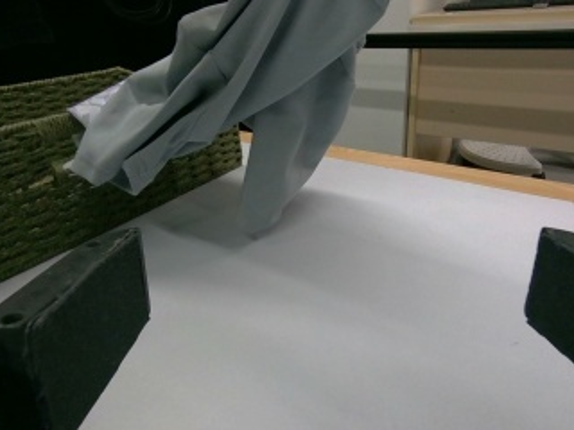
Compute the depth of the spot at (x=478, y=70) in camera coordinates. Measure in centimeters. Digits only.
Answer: 128.3
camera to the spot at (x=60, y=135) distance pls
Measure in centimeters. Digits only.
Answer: 34.2
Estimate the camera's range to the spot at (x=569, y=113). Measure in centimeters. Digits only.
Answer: 118.8
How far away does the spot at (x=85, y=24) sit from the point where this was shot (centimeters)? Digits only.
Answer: 125.1
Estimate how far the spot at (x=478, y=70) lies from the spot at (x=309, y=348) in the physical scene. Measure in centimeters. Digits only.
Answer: 134.6
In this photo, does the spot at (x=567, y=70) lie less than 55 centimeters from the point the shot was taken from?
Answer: no
